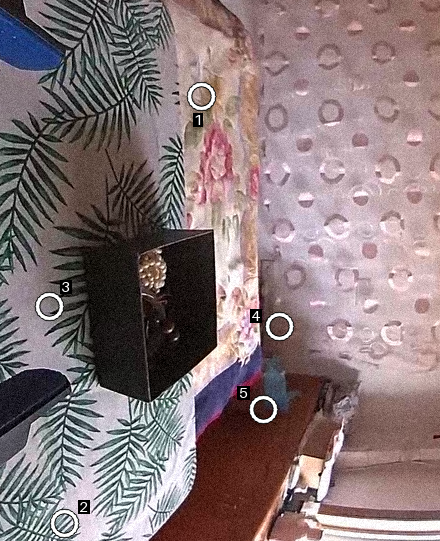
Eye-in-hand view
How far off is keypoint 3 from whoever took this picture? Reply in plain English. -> From the lens, keypoint 3 is about 10.1 inches away.
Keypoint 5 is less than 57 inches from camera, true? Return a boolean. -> false
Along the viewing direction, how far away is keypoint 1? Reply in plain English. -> In camera coordinates, keypoint 1 has a depth of 40.3 inches.
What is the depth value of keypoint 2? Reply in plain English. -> The estimated depth of keypoint 2 from the camera is 10.8 inches.
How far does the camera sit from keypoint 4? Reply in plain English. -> Measured from the camera, keypoint 4 is 90.8 inches away.
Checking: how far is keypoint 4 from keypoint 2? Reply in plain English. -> Keypoint 2 lies at a distance from keypoint 4 of about 82.6 inches.
